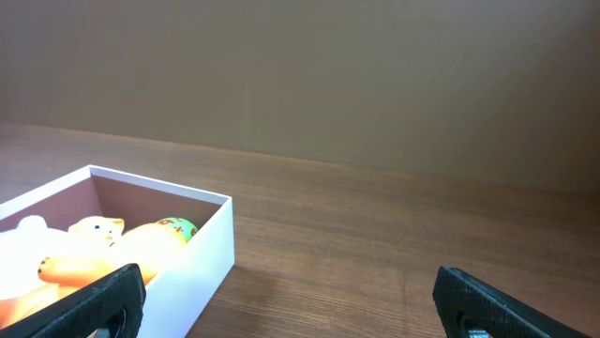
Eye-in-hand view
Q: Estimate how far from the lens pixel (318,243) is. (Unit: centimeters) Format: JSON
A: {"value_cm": 39.9}
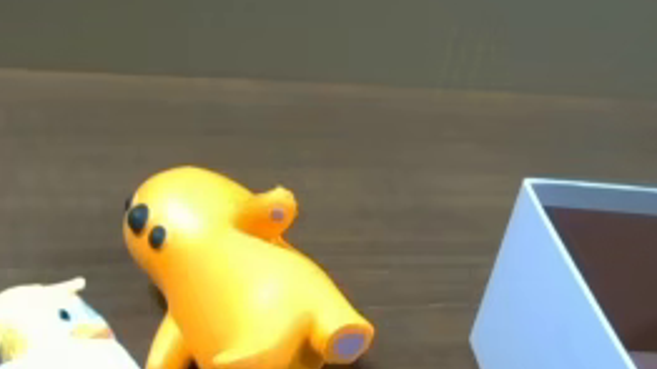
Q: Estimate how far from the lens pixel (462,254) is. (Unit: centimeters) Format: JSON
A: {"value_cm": 46.5}
